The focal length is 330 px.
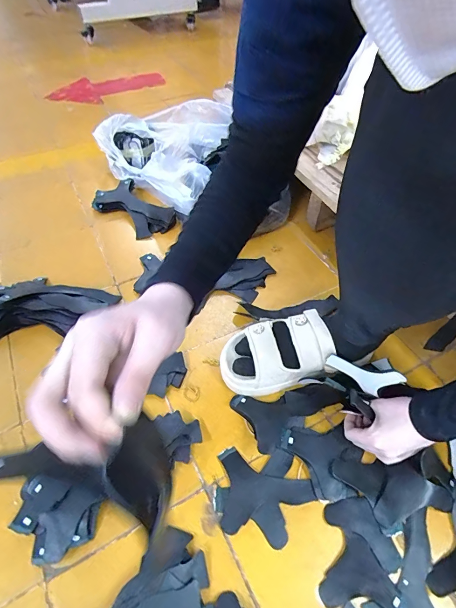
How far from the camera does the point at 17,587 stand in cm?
37.1

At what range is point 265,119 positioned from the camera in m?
0.321

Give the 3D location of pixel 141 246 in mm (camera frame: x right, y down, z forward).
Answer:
(-185, -122, 714)

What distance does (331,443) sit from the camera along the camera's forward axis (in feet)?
1.521

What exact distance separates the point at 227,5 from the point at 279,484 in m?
2.555

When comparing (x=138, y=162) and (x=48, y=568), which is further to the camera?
(x=138, y=162)

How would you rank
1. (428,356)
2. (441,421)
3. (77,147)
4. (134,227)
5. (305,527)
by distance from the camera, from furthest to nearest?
(77,147) > (134,227) > (428,356) > (305,527) > (441,421)

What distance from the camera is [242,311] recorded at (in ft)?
2.002

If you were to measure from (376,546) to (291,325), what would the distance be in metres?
0.291

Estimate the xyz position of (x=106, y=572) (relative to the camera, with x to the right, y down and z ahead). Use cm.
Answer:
(-14.0, 30.8, 38.2)

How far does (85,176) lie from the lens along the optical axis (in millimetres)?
872

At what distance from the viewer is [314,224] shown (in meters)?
0.732

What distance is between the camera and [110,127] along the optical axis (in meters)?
0.796

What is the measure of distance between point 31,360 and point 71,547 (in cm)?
28.4

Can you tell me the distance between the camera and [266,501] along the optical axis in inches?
16.66

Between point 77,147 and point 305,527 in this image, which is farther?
point 77,147

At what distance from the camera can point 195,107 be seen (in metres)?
0.829

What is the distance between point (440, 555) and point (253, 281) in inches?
18.50

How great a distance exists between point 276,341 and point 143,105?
114.9 centimetres

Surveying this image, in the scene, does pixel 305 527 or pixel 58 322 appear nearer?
pixel 305 527

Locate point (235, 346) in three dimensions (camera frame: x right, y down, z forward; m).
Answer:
(0.011, 0.067, 0.520)

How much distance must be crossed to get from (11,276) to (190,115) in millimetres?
558

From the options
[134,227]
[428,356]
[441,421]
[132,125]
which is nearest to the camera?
[441,421]
